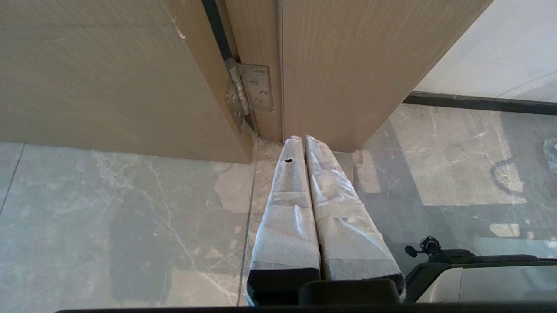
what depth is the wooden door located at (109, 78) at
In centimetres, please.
Approximately 32.8cm.
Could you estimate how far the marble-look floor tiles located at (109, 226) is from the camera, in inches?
Approximately 26.2in.
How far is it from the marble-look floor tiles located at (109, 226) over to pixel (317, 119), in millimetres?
Approximately 540mm.
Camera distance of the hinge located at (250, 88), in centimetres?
Approximately 46.8cm.
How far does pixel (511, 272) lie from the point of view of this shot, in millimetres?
Approximately 407mm.
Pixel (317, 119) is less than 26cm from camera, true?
No.
